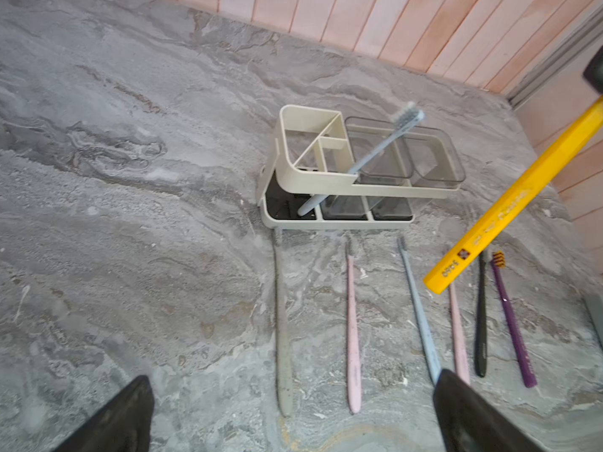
The gripper's remaining advance to be level with the pale blue toothbrush at (368, 155) is 196 mm.
To aim the arm at the cream oblong caddy at (303, 114), jog it 11 mm to the right and 48 mm up.
Depth-wise, along the approach, the cream oblong caddy at (303, 114) lies in front of the fingers by 247 mm.
